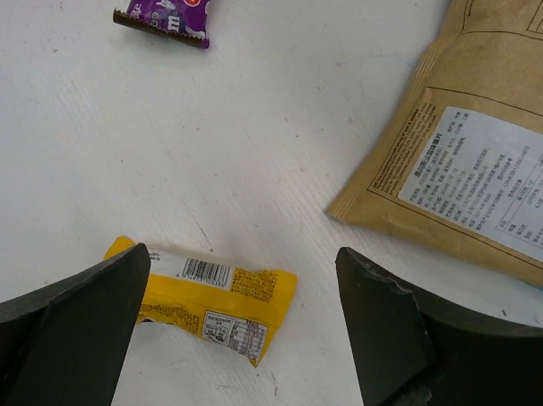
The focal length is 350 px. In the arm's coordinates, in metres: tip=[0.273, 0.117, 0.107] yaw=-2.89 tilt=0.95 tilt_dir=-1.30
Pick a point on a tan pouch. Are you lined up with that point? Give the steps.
Tan pouch: pixel (450, 180)
Where the gripper would land, going straight down: (251, 249)
Gap right in the image ~ 0.113 m
Gap up in the image ~ 0.040 m
Image right, in the arm's axes = (cos(yaw), sin(yaw)) = (cos(-2.89), sin(-2.89)) = (-0.969, -0.249)
Image up, in the arm's axes = (-sin(yaw), cos(yaw)) = (0.249, -0.969)
Move = gap right * image right + gap up * image up = 0.113 * (-0.969, -0.249) + 0.040 * (0.249, -0.969) = (-0.100, -0.067) m
New position = tip + move = (0.273, 0.117) + (-0.100, -0.067) = (0.173, 0.050) m
Distance to move = sqrt((-0.100)**2 + (-0.067)**2) = 0.120 m
Lined up (within 0.02 m)? 0.120 >= 0.02, so no
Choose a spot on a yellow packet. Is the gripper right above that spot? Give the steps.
Yellow packet: pixel (233, 307)
Where the gripper would land, going straight down: (251, 249)
Gap right in the image ~ -0.010 m
Gap up in the image ~ -0.035 m
Image right, in the arm's axes = (cos(yaw), sin(yaw)) = (cos(-2.89), sin(-2.89)) = (-0.969, -0.249)
Image up, in the arm's axes = (-sin(yaw), cos(yaw)) = (0.249, -0.969)
Move = gap right * image right + gap up * image up = -0.010 * (-0.969, -0.249) + (-0.035) * (0.249, -0.969) = (0.001, 0.036) m
New position = tip + move = (0.273, 0.117) + (0.001, 0.036) = (0.274, 0.153) m
Distance to move = sqrt(0.001**2 + 0.036**2) = 0.036 m
Lined up (within 0.02 m)? 0.036 >= 0.02, so no
